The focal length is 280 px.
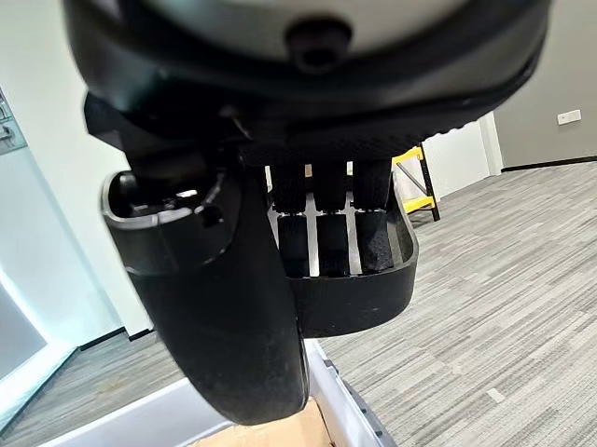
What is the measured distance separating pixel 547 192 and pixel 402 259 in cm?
251.8

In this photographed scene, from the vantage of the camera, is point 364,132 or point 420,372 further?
point 420,372

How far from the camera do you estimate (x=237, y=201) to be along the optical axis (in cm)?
6.5

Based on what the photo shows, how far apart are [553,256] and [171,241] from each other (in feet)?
5.383

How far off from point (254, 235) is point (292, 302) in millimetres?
25

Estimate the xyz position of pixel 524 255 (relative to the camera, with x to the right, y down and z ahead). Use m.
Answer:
(1.064, 0.111, 1.305)

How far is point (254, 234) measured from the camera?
0.069 m

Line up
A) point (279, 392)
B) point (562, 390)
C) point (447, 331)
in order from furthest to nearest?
point (447, 331)
point (562, 390)
point (279, 392)

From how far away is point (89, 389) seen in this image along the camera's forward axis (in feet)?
5.288

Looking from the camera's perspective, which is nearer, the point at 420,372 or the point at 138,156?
the point at 138,156

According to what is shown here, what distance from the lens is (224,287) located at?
2.63 inches

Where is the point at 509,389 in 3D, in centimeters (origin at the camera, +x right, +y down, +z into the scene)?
(57.6, 42.7, 75.1)

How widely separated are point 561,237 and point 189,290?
1.838 m

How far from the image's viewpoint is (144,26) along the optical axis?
1.71 inches

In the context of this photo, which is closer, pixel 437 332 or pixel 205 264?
pixel 205 264

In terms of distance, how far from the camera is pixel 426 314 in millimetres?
1157

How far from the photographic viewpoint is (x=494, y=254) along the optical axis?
1.399 meters

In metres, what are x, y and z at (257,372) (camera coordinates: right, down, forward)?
(-0.011, 0.040, 0.079)

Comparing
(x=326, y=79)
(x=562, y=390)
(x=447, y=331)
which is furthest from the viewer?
(x=447, y=331)

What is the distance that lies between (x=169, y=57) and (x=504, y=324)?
1.230 m

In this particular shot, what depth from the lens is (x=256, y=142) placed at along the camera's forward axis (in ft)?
0.211

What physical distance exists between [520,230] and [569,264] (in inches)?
17.69

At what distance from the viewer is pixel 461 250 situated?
1.550 m
